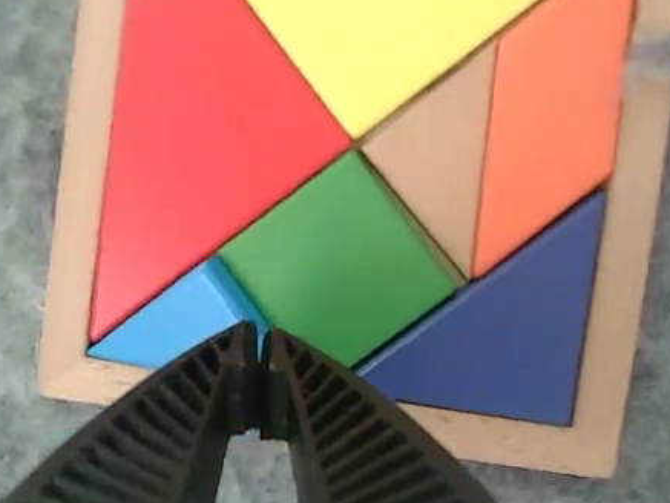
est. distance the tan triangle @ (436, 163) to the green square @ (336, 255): 3.0 cm.
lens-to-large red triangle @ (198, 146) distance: 15.3 cm.
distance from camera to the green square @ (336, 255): 15.2 cm.
